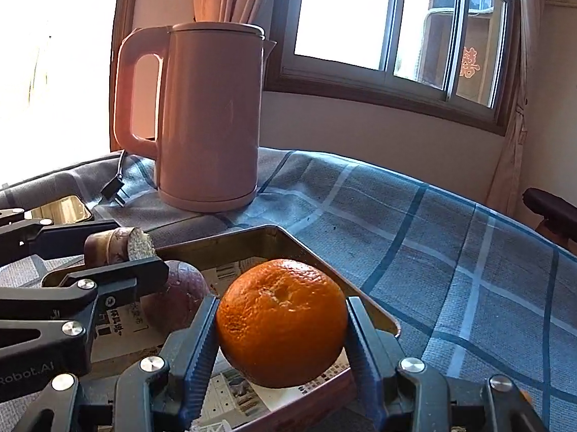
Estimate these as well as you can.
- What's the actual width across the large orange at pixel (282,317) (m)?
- 0.043 meters.
